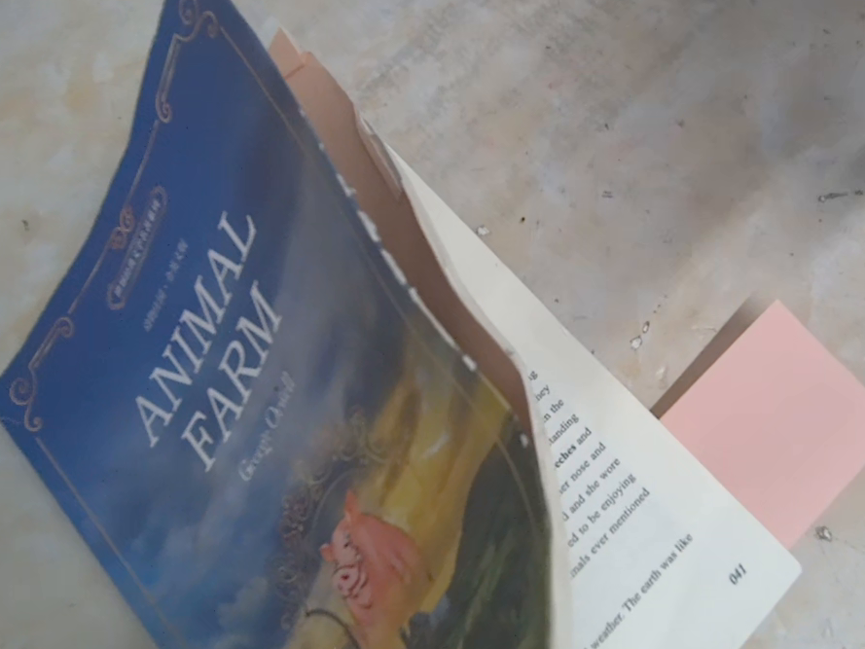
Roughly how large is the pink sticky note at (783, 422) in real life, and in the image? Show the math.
True size: about 5.2 cm
Opposite edges: (722, 484), (841, 365)
Size in the image = sqrt((841 - 722)^2 + (484 - 365)^2) = 168 px
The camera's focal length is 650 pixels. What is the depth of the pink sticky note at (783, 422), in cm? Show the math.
Distance = focal length * true size / size in the image = 650 * 5.2 / 168 = 20.1 cm
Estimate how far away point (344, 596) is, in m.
0.16
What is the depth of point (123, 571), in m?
0.19
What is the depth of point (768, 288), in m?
0.21
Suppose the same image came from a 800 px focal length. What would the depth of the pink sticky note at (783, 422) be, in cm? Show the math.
Distance = focal length * true size / size in the image = 800 * 5.2 / 168 = 24.8 cm
